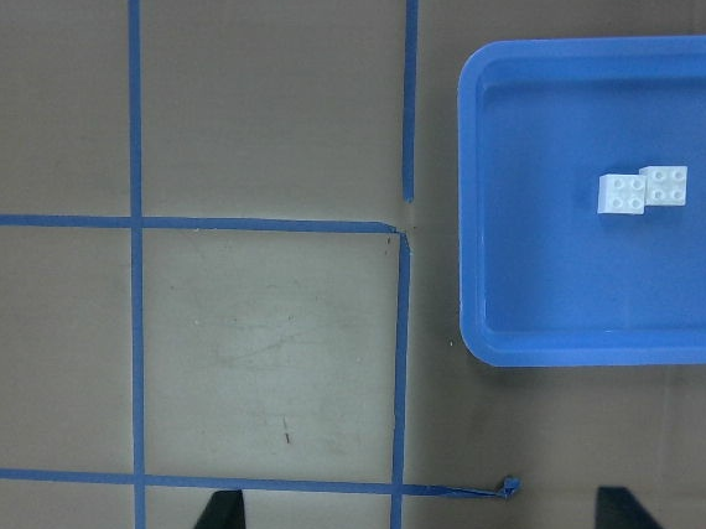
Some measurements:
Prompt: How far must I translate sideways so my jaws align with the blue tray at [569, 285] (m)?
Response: Just about 0.155m to the right.

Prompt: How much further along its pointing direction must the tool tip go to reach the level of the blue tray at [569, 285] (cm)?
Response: Looks like 34.7cm.

